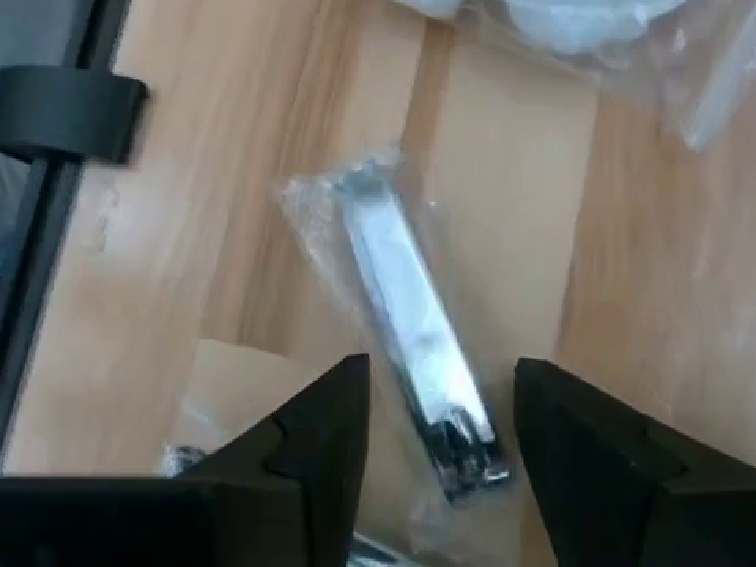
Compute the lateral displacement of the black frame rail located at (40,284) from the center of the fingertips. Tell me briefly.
Should be 11.5 centimetres to the left.
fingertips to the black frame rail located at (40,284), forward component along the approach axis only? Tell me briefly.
The black frame rail located at (40,284) is 4.4 centimetres ahead.
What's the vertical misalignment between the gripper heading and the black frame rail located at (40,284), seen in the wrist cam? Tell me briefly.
Shift 0.4 centimetres up to line up.
